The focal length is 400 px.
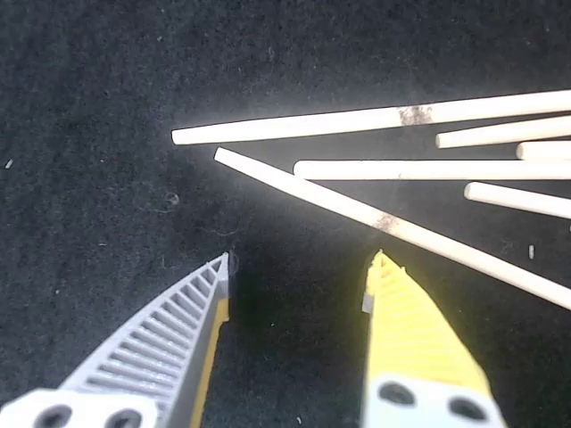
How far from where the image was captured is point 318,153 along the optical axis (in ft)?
0.350

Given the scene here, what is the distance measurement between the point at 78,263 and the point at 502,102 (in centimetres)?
12.0

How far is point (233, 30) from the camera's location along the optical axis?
0.106 meters

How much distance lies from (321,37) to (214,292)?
0.071 m

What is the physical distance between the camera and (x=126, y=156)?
108mm

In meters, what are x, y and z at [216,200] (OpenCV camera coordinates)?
(-0.019, -0.003, 0.108)

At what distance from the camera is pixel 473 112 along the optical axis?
0.344ft

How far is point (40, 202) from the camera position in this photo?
11.0 cm

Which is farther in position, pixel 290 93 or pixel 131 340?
pixel 290 93

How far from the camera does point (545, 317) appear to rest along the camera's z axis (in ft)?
0.350

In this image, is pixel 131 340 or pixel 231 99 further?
pixel 231 99

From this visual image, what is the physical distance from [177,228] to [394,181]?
0.059m

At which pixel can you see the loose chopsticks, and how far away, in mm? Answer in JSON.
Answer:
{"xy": [356, 209], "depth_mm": 107}

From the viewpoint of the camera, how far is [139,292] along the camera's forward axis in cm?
10.9

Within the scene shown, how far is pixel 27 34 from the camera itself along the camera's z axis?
108mm

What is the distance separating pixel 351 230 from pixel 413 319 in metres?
0.028

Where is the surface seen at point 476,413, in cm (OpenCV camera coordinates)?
(3.2, 3.4, 6.8)
